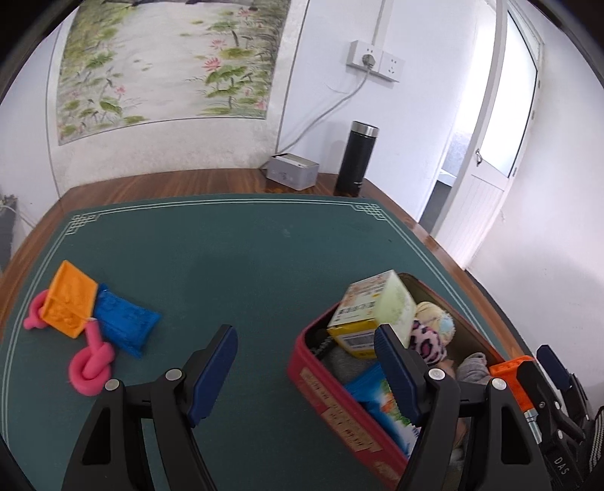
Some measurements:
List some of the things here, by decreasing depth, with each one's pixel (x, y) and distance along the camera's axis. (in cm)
1. gray box: [298, 173], 50.7 cm
2. black thermos bottle: [362, 139], 49.0 cm
3. blue packet: [127, 325], 17.2 cm
4. yellow and white box: [367, 304], 15.6 cm
5. blue packet: [371, 389], 14.1 cm
6. red cardboard box: [357, 429], 13.9 cm

